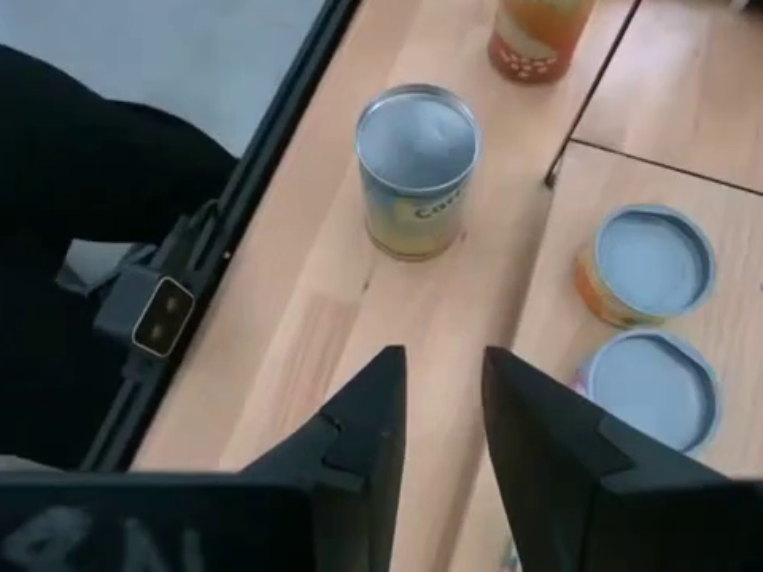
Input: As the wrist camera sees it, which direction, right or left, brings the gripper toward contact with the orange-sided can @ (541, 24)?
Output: right
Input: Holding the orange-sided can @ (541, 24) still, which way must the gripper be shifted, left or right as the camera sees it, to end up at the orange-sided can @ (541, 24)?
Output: right
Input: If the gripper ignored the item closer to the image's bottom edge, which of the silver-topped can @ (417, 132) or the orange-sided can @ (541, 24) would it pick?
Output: the orange-sided can
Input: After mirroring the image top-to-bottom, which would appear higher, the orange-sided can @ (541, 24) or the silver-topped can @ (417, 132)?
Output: the silver-topped can
